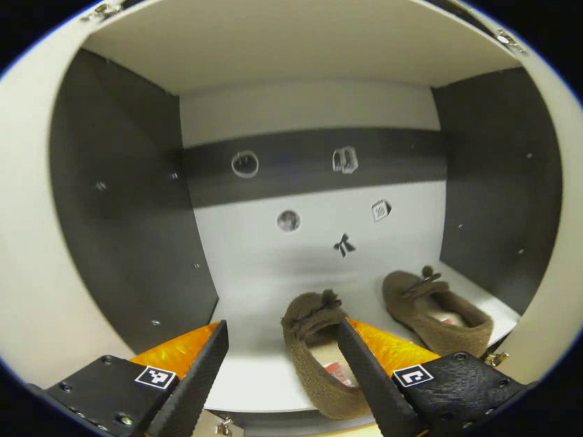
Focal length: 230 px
From where the picture was taken, the point at <373, 104> is about 34.5 centimeters away.
distance from the point at <284, 91> to the point at <458, 253> is roughly 48.8 centimeters
The distance from the camera to the point at <412, 299> is 25.5 centimeters.
